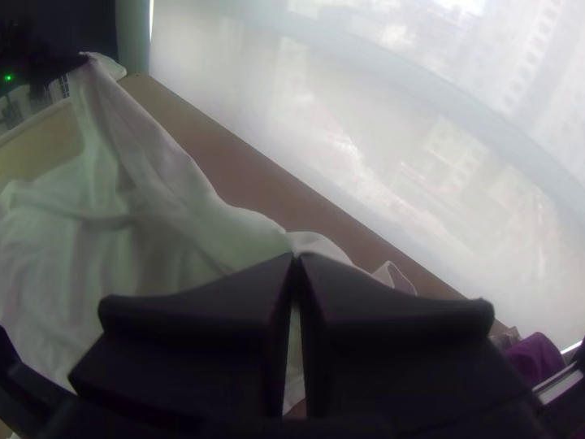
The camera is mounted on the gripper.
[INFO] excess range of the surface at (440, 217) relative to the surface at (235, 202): 13 centimetres.
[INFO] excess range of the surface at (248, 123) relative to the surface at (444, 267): 18 centimetres.
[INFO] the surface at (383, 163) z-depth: 59 centimetres.
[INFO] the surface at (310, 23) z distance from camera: 50 centimetres.
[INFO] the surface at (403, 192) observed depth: 60 centimetres.
